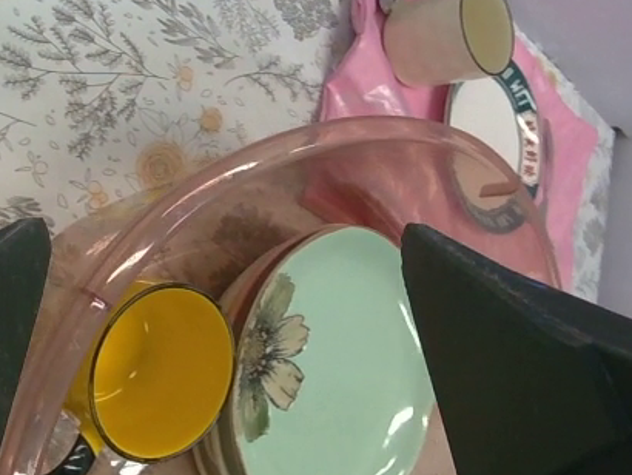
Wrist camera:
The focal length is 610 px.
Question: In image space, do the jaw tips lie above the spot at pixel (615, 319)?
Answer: Yes

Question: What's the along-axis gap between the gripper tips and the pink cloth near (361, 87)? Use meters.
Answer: 0.296 meters

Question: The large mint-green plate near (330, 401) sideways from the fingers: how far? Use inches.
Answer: Right: 2.7 inches

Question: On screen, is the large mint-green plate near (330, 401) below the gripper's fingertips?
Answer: Yes

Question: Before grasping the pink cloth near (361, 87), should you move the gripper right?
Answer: Yes

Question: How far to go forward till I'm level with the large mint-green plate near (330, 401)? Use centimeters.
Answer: 5.2 centimeters

